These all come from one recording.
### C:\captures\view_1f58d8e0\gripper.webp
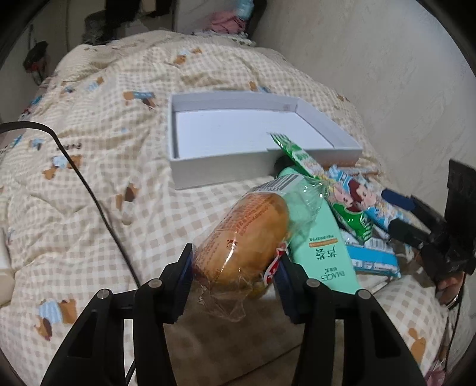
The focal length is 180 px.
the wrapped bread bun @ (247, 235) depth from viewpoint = 8.4cm.
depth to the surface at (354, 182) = 16.5cm.
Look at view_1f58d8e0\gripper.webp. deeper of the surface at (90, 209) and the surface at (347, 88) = The surface at (347, 88).
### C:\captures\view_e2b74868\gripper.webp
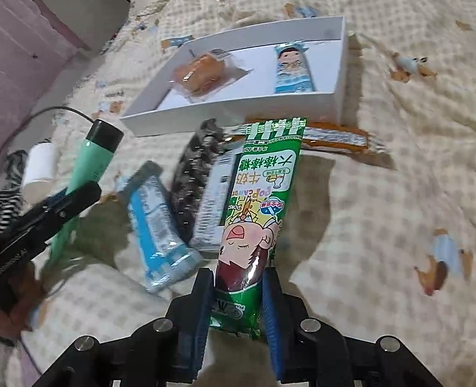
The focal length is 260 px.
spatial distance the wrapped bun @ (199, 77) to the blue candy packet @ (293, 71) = 11.6cm.
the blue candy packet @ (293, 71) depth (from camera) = 26.2cm.
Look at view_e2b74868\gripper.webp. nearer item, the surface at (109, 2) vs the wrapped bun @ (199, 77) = The wrapped bun @ (199, 77).
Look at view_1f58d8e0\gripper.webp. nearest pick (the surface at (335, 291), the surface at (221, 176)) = The surface at (335, 291).
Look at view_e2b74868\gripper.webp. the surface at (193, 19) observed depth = 45.7cm.
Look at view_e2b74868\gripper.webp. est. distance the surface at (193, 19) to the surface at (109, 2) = 185.2cm.
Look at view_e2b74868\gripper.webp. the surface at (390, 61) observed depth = 25.0cm.
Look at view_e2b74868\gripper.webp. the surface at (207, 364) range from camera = 10.4cm.
